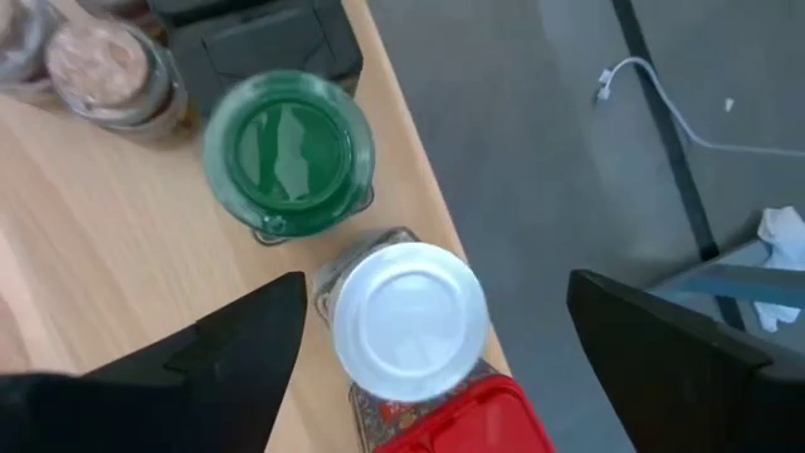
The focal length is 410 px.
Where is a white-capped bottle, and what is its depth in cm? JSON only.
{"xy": [409, 313], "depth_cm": 11.3}
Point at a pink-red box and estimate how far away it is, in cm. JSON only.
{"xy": [472, 422], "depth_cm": 14.4}
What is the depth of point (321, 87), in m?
0.108
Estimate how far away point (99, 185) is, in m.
0.194
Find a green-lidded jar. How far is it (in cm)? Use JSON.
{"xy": [288, 154], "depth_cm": 10.7}
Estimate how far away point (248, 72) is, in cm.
13.0
